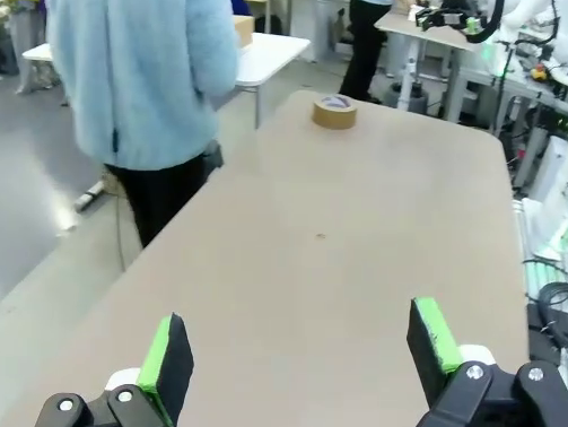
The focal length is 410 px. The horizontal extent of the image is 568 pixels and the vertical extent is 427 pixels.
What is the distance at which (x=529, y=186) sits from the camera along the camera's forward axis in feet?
7.786

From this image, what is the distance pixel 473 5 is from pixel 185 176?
0.779m

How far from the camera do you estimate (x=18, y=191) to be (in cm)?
208.3

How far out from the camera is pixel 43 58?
1.409 meters

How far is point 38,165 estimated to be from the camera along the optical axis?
2.303 m

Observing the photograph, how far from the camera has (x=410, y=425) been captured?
1.378 feet

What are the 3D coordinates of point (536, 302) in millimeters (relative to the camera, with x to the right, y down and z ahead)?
(542, 193, 747)

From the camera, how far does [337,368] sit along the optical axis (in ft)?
1.574

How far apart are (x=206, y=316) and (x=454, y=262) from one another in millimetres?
400

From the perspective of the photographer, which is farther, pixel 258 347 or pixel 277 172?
pixel 277 172

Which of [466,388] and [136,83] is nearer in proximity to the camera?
[466,388]

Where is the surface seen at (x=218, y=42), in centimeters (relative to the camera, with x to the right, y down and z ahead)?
(-13.2, -34.9, 77.7)

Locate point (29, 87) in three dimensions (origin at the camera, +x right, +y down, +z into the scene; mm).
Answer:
(-2340, -1148, 3139)

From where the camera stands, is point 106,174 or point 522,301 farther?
point 106,174

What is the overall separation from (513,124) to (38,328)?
10.494 feet

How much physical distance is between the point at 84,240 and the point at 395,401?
1.781m

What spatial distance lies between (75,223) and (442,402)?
2.144 metres

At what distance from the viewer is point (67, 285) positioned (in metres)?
1.604

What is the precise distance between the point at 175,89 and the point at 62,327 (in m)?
1.160

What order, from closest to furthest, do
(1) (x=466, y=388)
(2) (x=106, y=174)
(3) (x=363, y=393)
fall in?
(1) (x=466, y=388), (3) (x=363, y=393), (2) (x=106, y=174)

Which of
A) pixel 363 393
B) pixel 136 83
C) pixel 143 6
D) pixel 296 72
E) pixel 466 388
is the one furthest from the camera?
pixel 296 72

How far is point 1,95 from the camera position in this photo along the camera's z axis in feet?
10.309

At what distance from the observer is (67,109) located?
9.566ft
